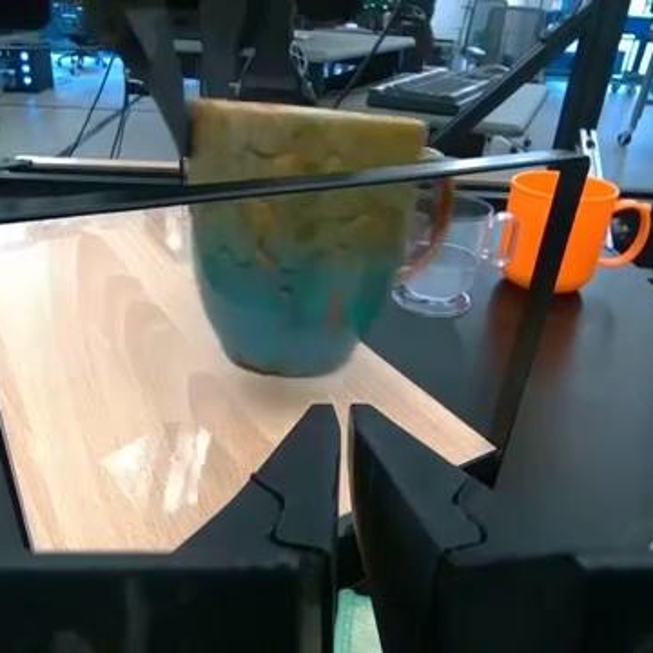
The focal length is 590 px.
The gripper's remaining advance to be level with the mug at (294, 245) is 0.119 m.
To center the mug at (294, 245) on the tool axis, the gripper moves 0.009 m to the left and 0.011 m up.
